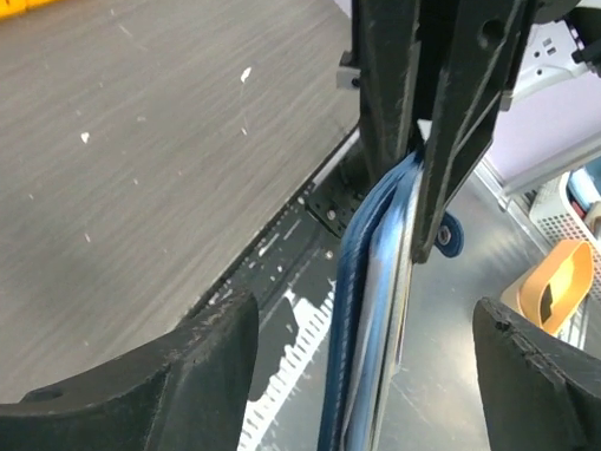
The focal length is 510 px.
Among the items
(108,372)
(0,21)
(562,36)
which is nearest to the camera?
(108,372)

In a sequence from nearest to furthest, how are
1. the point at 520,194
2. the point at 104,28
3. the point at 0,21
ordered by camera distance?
the point at 0,21 < the point at 104,28 < the point at 520,194

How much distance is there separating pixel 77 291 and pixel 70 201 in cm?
8.6

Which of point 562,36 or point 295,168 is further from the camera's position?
point 295,168

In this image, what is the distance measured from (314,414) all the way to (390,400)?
112 mm

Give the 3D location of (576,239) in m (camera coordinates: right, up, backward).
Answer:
(0.512, -0.025, -0.884)

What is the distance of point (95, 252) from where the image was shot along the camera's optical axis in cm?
49.9

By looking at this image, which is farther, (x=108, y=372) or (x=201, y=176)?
(x=201, y=176)

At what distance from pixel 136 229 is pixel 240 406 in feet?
1.400

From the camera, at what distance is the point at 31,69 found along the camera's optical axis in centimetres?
53.4

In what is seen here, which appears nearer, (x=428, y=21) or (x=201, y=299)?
(x=428, y=21)

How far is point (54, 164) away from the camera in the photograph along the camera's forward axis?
20.10 inches

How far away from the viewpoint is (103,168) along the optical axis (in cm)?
53.4

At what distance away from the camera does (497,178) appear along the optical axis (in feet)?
3.067

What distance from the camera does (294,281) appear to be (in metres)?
0.602

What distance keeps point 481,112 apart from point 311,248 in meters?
0.464

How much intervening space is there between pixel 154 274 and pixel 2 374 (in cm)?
14.7

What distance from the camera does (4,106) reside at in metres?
0.506

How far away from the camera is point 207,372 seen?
0.105 metres

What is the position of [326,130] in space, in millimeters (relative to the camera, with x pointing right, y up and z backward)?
(39, 135, -733)

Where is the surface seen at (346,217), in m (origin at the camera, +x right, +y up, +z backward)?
(0.063, 0.010, -0.676)

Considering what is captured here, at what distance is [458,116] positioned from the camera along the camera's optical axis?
16.6 cm

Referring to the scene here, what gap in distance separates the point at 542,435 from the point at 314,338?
51.8 centimetres
